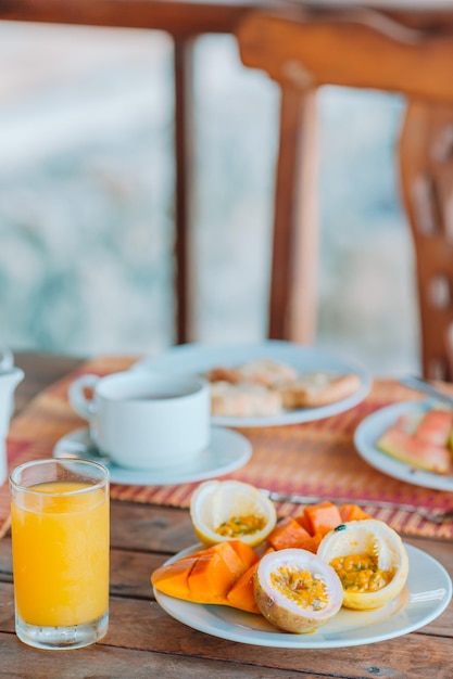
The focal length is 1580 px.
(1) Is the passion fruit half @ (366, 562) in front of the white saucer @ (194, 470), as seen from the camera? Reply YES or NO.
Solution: YES
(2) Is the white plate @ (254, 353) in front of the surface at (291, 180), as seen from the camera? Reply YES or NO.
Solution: YES
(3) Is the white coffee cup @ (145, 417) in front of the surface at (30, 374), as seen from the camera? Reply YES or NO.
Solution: YES
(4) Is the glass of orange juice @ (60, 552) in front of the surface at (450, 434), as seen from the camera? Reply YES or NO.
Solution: YES
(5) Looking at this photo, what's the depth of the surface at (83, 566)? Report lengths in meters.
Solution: 0.950 m
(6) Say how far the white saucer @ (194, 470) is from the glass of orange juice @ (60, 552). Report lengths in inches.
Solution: 10.8 in
